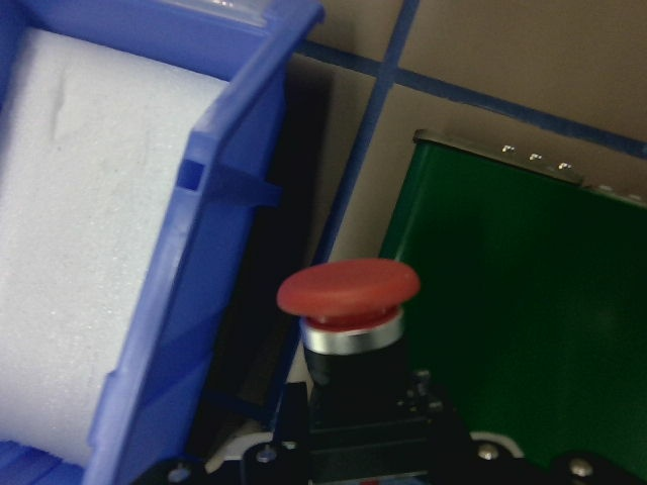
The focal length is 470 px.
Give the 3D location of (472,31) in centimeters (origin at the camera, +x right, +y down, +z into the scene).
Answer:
(9.1, -13.2, 29.1)

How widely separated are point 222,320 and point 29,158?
0.519ft

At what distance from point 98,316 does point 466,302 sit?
21.9cm

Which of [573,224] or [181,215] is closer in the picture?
[181,215]

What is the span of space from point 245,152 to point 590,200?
6.56 inches

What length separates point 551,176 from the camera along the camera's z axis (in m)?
0.223

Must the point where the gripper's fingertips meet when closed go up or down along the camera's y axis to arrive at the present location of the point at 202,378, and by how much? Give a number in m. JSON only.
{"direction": "down", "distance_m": 0.030}

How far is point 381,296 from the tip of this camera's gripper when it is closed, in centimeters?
4.8

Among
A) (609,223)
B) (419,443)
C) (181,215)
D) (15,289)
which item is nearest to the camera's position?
(419,443)

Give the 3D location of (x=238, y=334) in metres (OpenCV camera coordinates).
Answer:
(-0.059, 0.061, 0.313)

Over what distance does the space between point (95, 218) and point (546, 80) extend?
0.290m

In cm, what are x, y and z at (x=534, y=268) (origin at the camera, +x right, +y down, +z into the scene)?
(10.1, 1.2, 22.8)

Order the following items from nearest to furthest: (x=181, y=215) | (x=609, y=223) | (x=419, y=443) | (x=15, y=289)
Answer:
(x=419, y=443)
(x=181, y=215)
(x=609, y=223)
(x=15, y=289)

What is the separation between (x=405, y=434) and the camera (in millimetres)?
126

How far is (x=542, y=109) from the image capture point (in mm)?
288

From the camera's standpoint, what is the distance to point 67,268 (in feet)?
0.955

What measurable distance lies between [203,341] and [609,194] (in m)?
0.229

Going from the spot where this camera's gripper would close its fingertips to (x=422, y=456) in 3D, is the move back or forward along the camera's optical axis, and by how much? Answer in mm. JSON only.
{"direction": "back", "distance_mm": 36}

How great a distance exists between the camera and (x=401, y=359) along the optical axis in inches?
5.51

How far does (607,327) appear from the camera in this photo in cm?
22.6

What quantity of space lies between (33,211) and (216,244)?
5.60 inches

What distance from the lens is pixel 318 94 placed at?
0.989 ft

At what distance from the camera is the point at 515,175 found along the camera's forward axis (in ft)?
0.742

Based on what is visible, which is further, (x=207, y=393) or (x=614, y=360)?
(x=207, y=393)

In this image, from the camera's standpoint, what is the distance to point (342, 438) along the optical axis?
0.417ft

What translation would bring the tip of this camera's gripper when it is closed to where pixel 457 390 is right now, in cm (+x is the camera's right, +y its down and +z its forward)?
(5.2, 1.5, 7.1)

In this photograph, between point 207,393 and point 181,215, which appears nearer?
point 181,215
